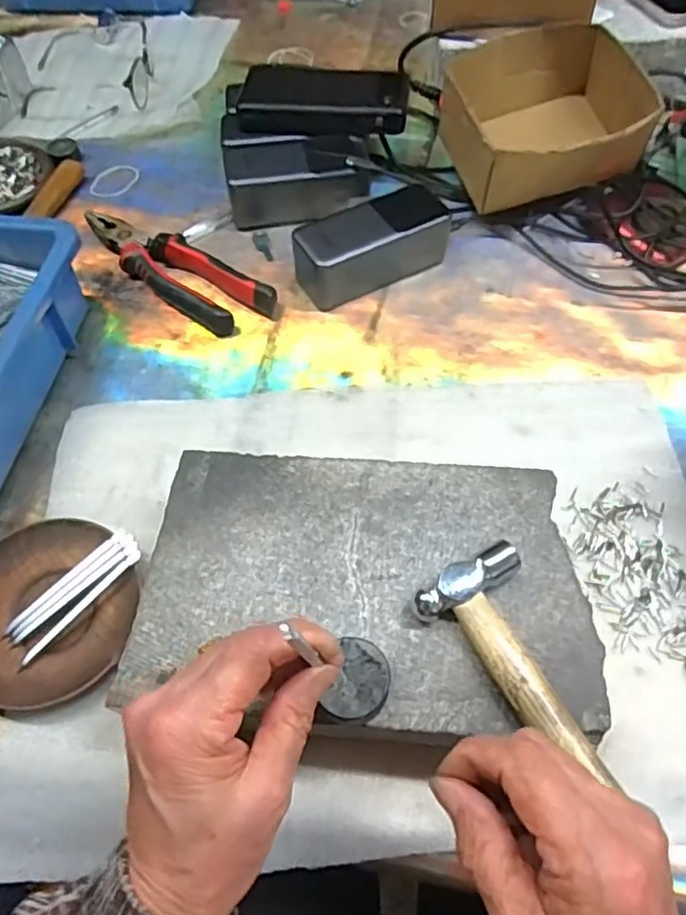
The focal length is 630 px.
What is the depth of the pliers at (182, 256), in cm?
55.0
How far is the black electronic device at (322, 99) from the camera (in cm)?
58.7
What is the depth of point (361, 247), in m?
0.512
